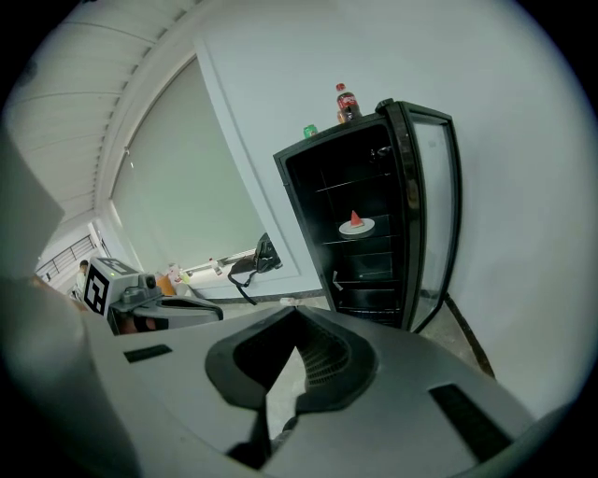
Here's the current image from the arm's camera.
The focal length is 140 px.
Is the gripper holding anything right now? No, the gripper doesn't appear to be holding anything.
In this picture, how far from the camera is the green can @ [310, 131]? 0.559 metres
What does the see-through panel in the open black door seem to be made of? It seems to be made of glass.
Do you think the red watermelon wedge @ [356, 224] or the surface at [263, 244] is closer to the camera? the red watermelon wedge @ [356, 224]
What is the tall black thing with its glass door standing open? A small display fridge
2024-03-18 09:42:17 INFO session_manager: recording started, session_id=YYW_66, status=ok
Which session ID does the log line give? The session ID in the log line is YYW_66.
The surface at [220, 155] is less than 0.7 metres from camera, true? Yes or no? no
